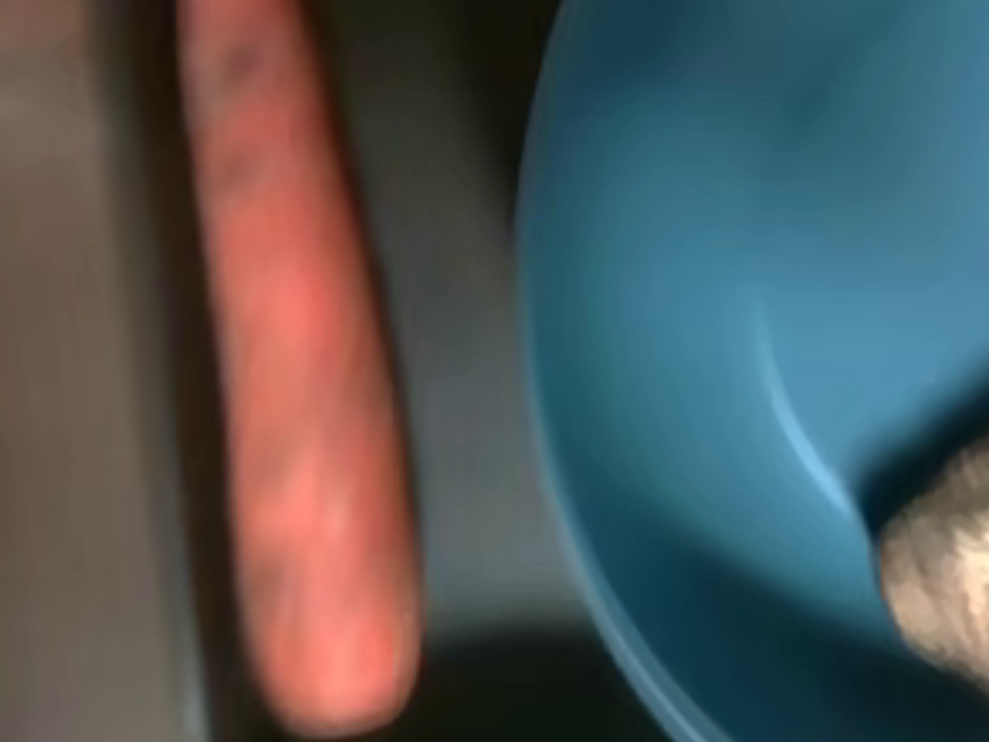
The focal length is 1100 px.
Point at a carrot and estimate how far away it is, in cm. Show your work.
Location: (326, 574)
Edges: (216, 307), (374, 290)
Size in the image = sqrt((374 - 216)**2 + (307 - 290)**2) = 159 px
Real size ~ 2.5 cm
Depth = focal length * real size / size in the image = 1100 * 2.5 / 159 = 17.3 cm
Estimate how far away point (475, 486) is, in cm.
19.9
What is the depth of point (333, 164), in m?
0.173
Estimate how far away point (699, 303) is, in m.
0.192
